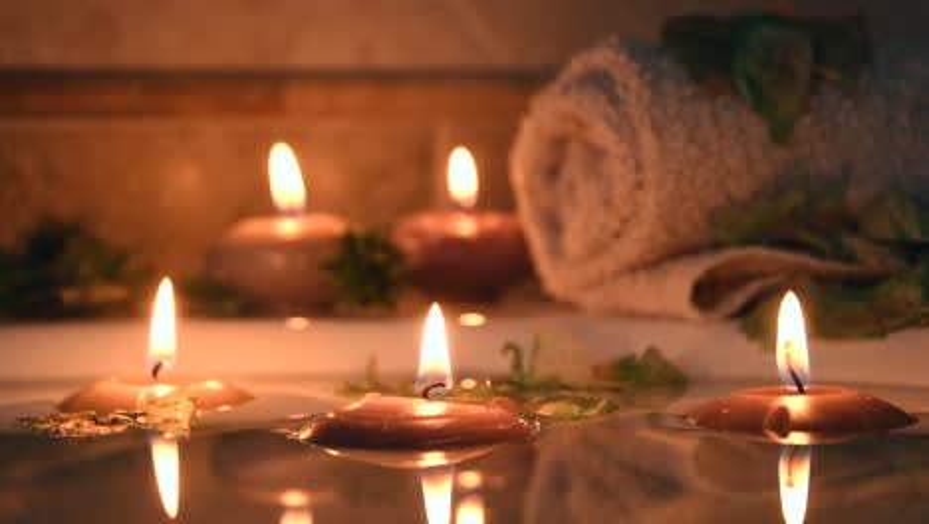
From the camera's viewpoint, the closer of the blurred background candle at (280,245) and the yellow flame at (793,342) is the yellow flame.
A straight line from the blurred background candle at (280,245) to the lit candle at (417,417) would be 18.3 cm long.
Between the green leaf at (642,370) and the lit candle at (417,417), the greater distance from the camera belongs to the green leaf.
